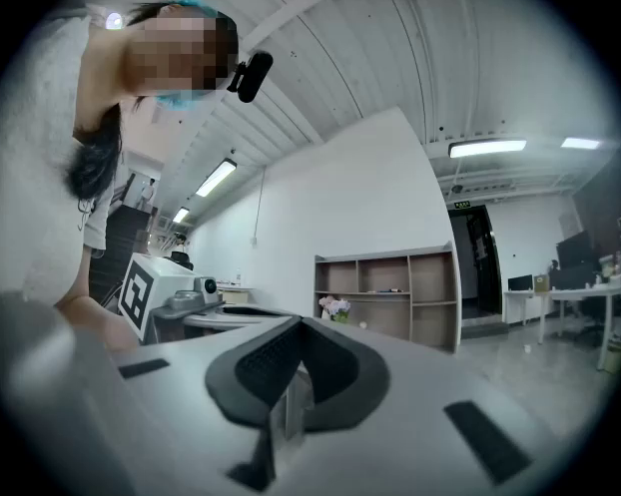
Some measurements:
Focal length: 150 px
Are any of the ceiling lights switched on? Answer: Yes, several ceiling lights are lit.
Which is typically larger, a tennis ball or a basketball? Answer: A basketball is typically larger than a tennis ball.
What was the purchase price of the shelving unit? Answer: The photo cannot show its price.
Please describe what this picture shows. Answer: The picture is a wide-angle view of a white indoor room, with dark gripper jaws in the foreground, a person with a blurred face on the left, a shelving unit in the middle and desks on the right.
Hey, which is nearer the camera, pixel (276, 168) or the white wall at pixel (322, 192)? Answer: white wall at pixel (322, 192)
